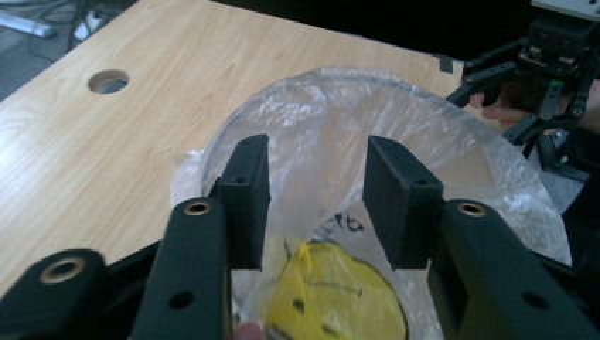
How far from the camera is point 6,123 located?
34.2cm

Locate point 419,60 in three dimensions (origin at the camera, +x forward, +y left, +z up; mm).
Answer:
(494, -193, 178)

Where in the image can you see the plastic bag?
(425, 152)

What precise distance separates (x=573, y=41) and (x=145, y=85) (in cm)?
45.5

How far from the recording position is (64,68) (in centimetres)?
40.4

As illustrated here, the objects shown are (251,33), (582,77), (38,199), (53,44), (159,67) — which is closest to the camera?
(582,77)

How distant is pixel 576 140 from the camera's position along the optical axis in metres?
0.410

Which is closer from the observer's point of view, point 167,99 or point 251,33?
point 167,99

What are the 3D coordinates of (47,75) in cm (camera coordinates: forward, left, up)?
(39.3, 32.6, 12.2)

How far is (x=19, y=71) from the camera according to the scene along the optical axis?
4.131ft

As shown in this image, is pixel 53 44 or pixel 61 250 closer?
pixel 61 250

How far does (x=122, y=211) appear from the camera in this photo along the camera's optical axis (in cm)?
29.4

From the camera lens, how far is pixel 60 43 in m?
1.375

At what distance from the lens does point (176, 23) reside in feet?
1.606

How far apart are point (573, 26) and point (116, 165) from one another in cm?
44.6

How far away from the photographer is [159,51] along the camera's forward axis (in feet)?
1.452

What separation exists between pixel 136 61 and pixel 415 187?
45.9 cm

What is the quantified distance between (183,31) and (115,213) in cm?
31.7
